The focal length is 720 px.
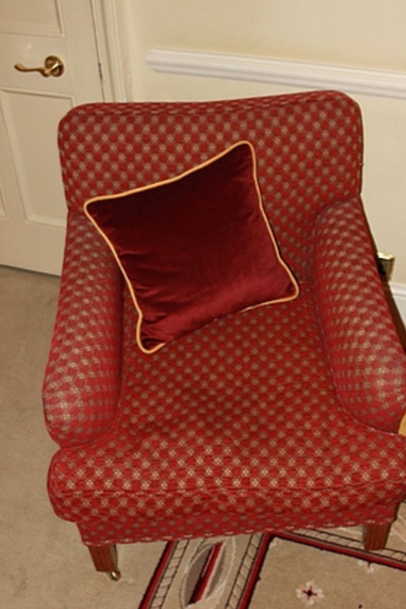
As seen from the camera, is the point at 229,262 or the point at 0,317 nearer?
the point at 229,262

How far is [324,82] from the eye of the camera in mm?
2053

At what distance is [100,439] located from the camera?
1.61 meters

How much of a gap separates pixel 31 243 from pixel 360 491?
1713mm

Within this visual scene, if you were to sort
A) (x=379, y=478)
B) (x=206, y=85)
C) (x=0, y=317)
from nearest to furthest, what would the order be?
(x=379, y=478) → (x=206, y=85) → (x=0, y=317)

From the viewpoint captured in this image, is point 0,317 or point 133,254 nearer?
point 133,254

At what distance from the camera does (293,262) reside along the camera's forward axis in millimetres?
2000

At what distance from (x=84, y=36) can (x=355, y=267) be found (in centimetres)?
109

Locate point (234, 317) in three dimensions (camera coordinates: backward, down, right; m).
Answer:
(-1.89, 0.03, 0.08)

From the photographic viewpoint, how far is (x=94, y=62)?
2.22 meters

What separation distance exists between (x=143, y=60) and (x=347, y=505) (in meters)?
1.44

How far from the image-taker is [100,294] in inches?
69.5

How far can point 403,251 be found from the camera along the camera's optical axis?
2313 millimetres

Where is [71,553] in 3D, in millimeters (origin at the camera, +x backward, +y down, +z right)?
(-1955, 677, -356)

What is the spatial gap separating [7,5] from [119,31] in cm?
37

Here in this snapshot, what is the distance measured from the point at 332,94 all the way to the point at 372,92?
0.69 feet

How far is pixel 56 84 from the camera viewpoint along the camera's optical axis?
232cm

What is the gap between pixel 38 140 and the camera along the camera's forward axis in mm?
2508

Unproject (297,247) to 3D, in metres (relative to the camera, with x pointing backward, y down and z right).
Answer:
(-2.00, -0.16, 0.26)

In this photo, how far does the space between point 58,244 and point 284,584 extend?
1.51m

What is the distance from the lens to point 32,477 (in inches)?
84.6

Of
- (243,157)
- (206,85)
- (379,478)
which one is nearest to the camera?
(379,478)

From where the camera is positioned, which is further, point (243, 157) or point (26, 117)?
point (26, 117)
